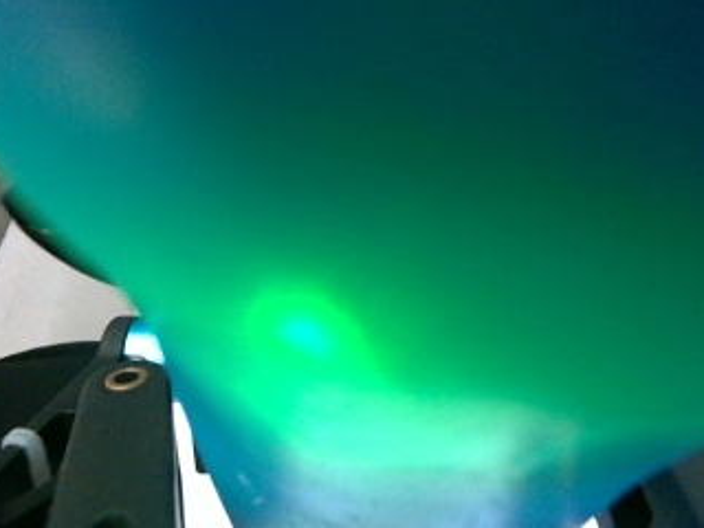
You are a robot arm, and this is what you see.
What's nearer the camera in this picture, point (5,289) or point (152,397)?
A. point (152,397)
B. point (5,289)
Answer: A
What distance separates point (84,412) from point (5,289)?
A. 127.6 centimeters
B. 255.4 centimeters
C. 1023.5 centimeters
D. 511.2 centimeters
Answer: A
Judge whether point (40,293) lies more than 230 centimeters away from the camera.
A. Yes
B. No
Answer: B
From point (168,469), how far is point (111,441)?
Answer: 1.0 centimeters
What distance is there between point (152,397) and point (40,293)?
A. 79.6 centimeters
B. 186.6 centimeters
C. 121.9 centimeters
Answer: C
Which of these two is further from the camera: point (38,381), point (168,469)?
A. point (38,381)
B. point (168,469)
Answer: A
